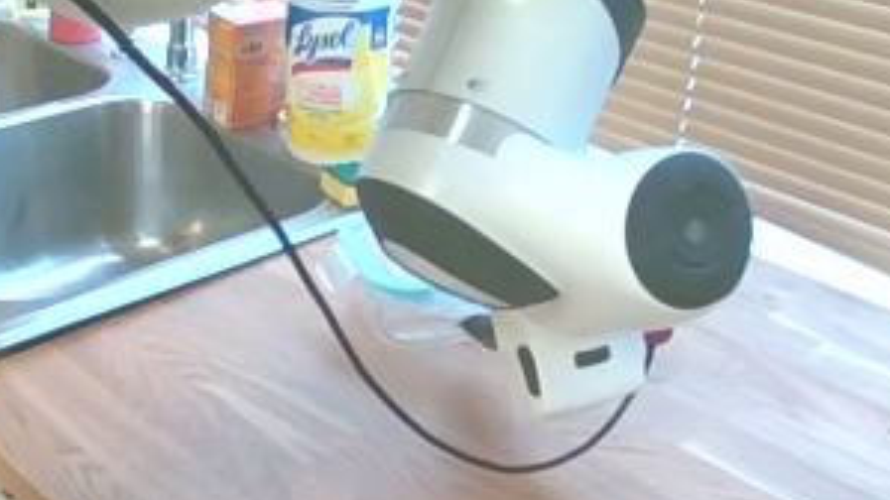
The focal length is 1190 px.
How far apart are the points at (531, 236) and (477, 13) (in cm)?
10.7
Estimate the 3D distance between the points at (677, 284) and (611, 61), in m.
0.119
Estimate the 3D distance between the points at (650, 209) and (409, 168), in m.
0.106
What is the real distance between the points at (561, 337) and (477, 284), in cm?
11.6
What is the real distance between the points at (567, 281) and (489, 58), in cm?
10.8
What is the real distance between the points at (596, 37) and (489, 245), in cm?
11.0
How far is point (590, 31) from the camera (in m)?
0.543
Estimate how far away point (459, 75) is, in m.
0.538
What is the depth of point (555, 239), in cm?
52.2
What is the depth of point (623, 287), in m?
0.516
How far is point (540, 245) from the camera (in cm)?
52.8
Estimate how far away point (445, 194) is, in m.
0.529
